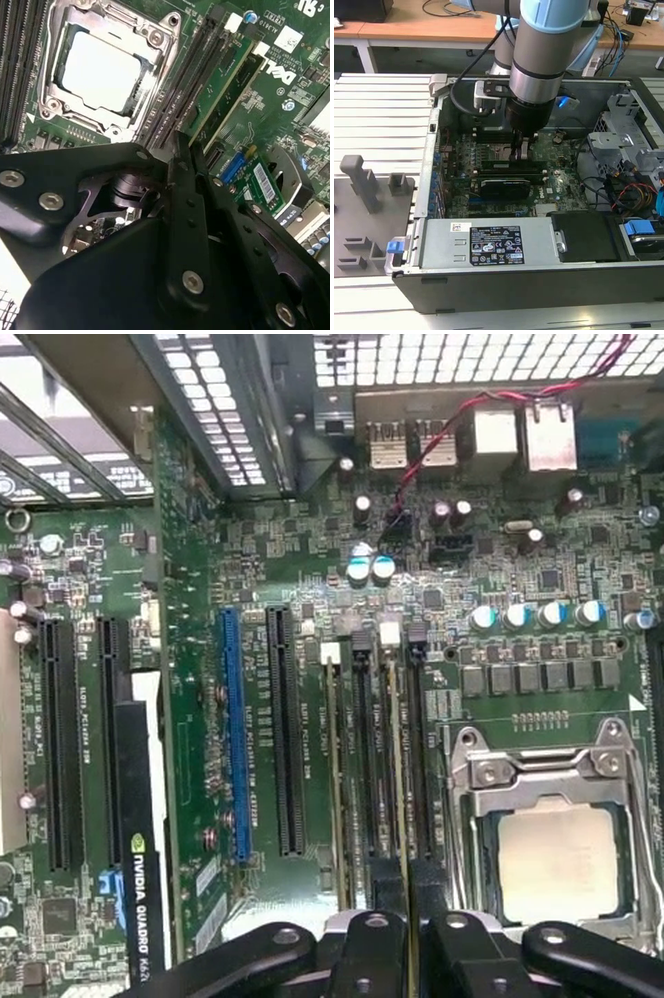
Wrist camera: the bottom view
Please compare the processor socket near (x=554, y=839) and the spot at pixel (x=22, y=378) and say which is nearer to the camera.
The processor socket near (x=554, y=839).
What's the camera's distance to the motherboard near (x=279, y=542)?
21.1cm.
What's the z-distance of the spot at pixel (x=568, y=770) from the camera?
19.7cm.
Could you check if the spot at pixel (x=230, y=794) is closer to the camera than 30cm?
Yes.
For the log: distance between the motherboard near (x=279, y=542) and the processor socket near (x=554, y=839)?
15.1cm.
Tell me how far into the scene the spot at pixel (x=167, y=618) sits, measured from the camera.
13.9cm.
